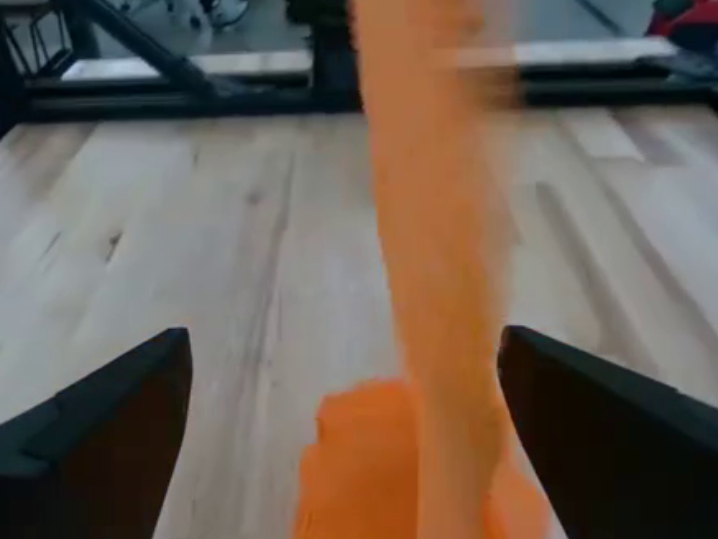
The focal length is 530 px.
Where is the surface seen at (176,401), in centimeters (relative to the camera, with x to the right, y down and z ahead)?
(-3.2, 2.3, 9.1)

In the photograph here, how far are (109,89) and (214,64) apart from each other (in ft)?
0.472

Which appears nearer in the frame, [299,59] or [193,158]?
[193,158]

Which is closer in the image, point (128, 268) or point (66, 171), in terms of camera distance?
point (128, 268)

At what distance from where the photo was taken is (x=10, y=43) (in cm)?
50.9

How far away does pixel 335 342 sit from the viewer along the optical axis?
32.5cm

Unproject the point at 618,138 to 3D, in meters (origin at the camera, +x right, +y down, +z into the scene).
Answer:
(0.235, -0.119, 0.512)

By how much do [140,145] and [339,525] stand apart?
411 millimetres

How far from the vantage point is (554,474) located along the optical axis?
3.61 inches

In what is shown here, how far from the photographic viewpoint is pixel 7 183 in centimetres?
45.1

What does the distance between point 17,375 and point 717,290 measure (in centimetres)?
43.9

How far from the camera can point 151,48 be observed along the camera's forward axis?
505 millimetres

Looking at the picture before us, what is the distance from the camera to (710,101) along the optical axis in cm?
55.5

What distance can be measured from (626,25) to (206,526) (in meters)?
3.290

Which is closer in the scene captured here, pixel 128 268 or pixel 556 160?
pixel 128 268

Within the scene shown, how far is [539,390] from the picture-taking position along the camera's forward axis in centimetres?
9.5

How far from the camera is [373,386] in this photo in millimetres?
295
